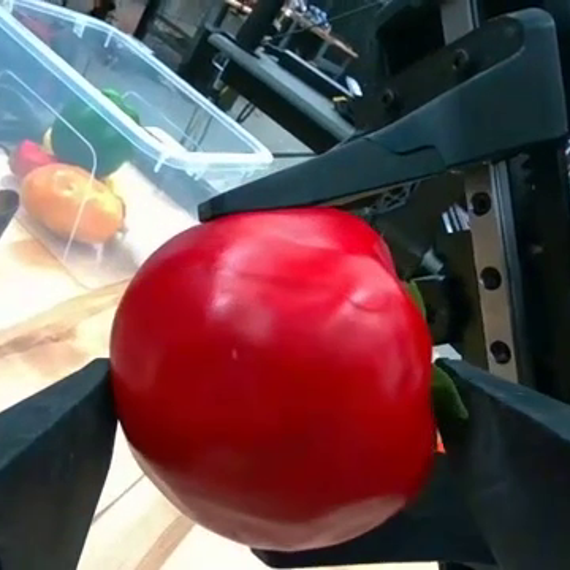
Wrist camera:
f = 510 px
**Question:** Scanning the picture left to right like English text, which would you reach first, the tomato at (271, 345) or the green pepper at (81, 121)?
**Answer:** the green pepper

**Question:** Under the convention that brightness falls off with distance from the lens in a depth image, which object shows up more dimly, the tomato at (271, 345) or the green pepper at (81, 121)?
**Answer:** the green pepper

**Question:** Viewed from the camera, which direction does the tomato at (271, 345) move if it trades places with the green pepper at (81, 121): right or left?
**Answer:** left

